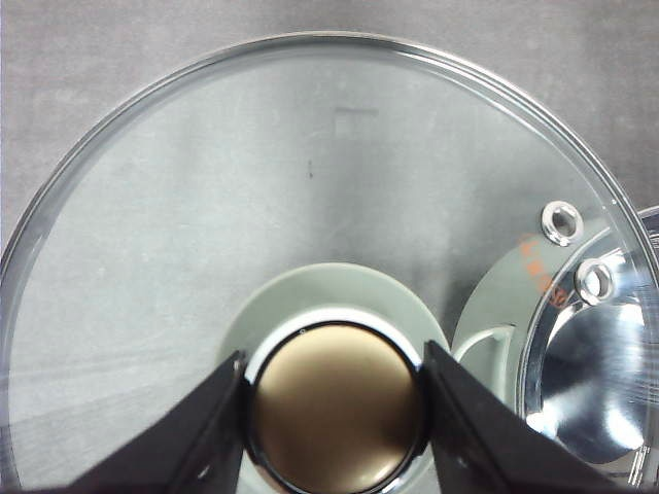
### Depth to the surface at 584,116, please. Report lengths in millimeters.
433

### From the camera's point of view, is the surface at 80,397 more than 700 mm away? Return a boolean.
False

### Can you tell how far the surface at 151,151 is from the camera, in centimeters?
39.1

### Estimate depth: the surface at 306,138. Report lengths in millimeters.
421

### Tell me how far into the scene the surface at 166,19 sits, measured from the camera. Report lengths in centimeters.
42.2

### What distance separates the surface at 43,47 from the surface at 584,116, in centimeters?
48.8

